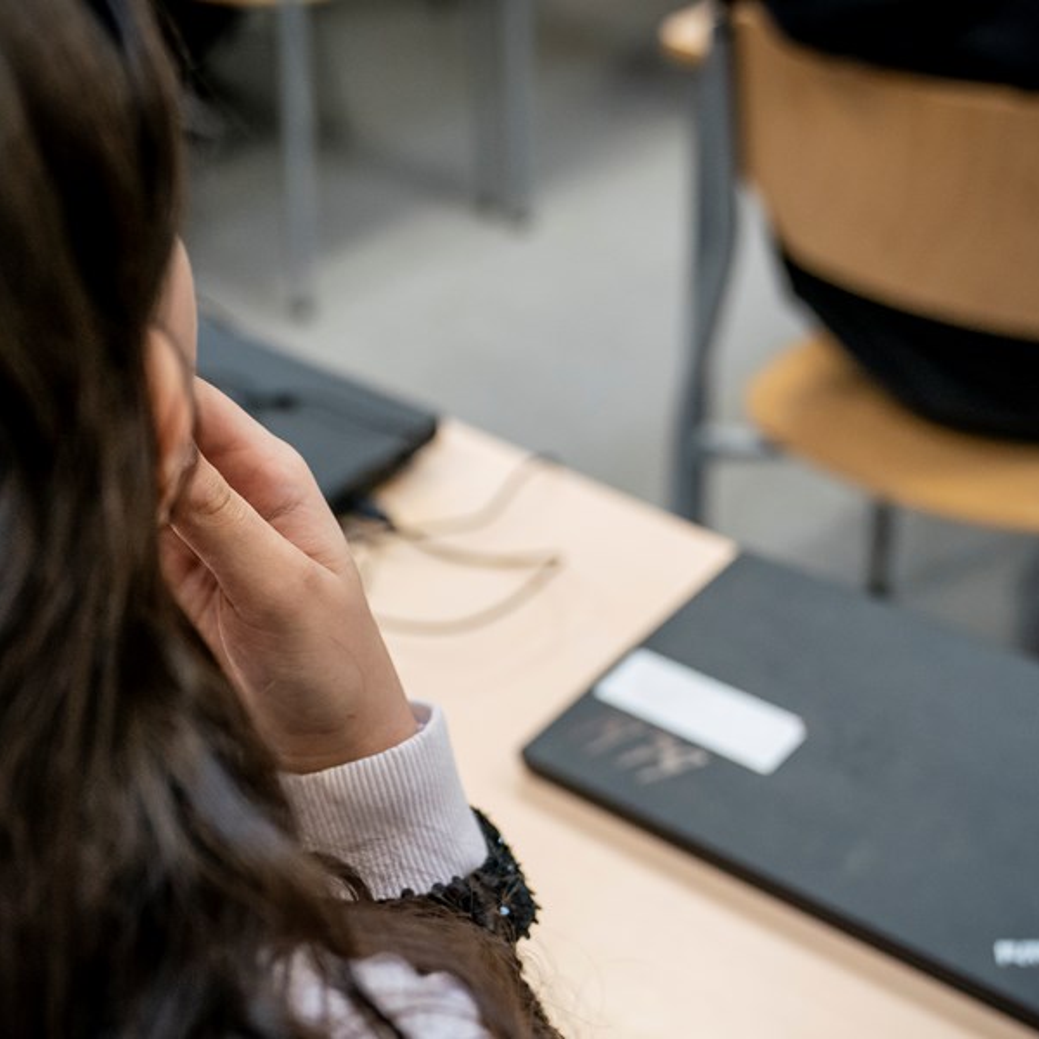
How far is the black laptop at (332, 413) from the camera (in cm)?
115.6
